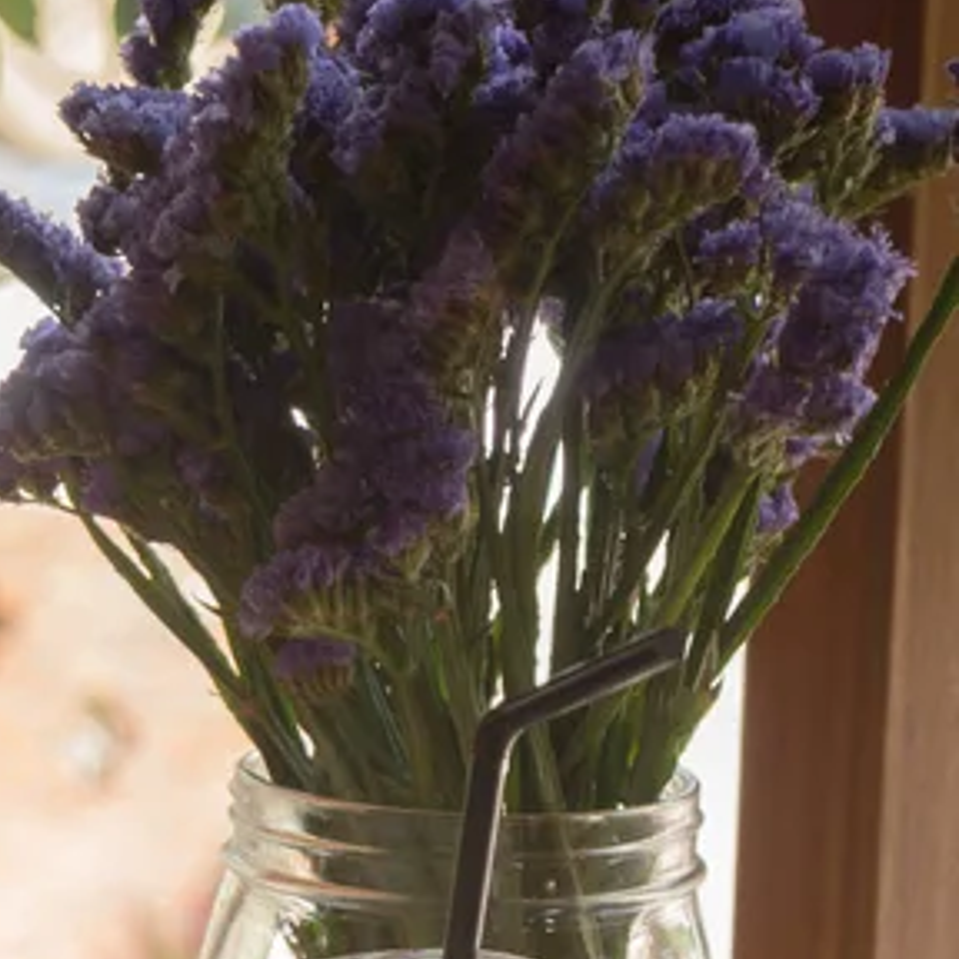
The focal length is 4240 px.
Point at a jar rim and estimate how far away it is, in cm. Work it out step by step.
Pixel: (511, 820)
Edges: (234, 790), (697, 810)
Span in pixels = √((697 - 234)² + (810 - 790)²) = 463 px
Actual span ≈ 9.1 cm
Distance = focal length · actual span / span in pixels = 4240 · 9.1 / 463 = 83.3 cm
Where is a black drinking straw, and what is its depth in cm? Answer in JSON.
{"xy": [497, 764], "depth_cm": 73.6}
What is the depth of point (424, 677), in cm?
81.0
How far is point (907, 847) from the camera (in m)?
1.008
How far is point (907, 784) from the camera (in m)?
1.005
